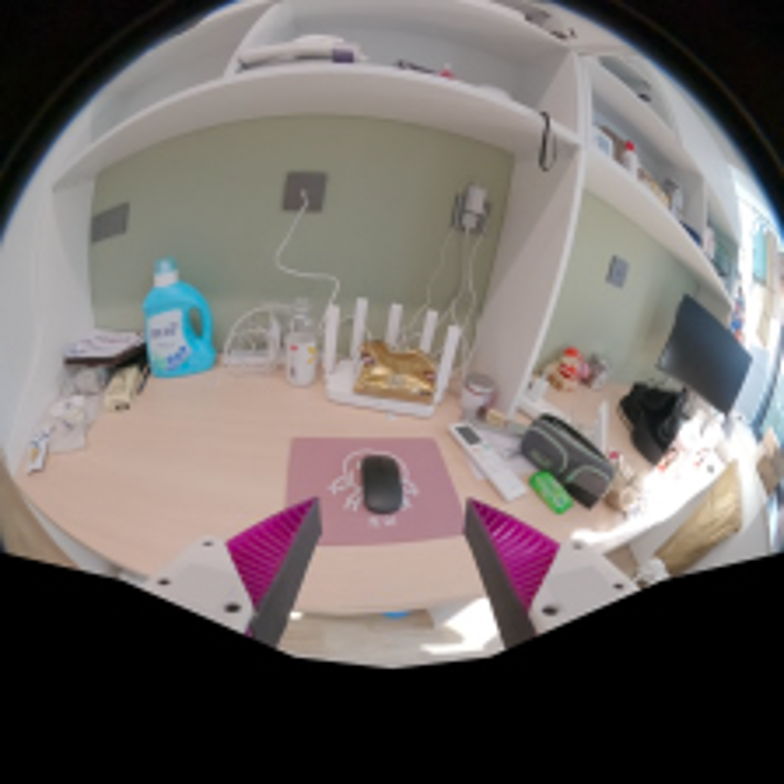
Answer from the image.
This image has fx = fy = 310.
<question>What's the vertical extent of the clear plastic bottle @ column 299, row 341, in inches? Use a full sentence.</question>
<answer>As it sits, the clear plastic bottle @ column 299, row 341 is 7.1 in tall.</answer>
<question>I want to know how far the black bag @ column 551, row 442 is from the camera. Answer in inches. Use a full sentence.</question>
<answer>The camera is separated from the black bag @ column 551, row 442 by 19.2 in.</answer>
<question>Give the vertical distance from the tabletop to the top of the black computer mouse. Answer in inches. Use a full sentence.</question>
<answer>The top of the black computer mouse is 1.0 in above the tabletop.</answer>
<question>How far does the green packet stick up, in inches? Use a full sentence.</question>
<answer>In this pose, the height of the green packet is 0.9 in.</answer>
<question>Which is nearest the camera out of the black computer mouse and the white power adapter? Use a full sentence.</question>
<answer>In the depth comparison of the black computer mouse and the white power adapter, the closer one is the black computer mouse.</answer>
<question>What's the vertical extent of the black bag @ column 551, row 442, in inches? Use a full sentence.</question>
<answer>As it sits, the black bag @ column 551, row 442 is 3.9 in tall.</answer>
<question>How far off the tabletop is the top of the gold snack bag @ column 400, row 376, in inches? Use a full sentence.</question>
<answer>The top of the gold snack bag @ column 400, row 376 is 4.5 in above the tabletop.</answer>
